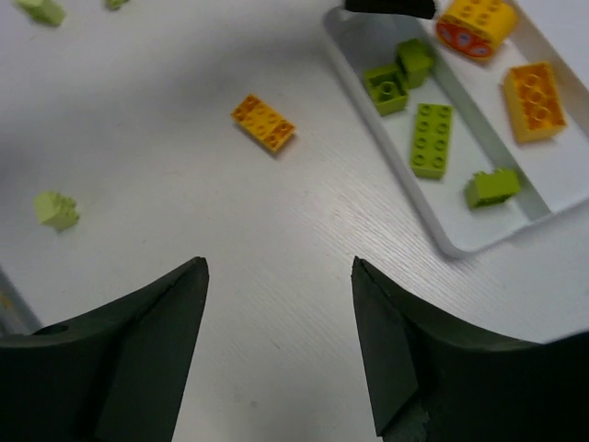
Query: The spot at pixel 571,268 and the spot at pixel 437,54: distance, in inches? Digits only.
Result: 8.5
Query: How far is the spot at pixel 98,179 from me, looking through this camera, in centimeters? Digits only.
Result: 39.4
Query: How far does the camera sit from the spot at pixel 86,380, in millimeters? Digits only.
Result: 63
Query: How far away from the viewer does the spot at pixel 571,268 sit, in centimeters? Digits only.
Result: 29.1
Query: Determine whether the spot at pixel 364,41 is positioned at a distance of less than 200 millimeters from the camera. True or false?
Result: False
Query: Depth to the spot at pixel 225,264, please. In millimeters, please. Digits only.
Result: 345
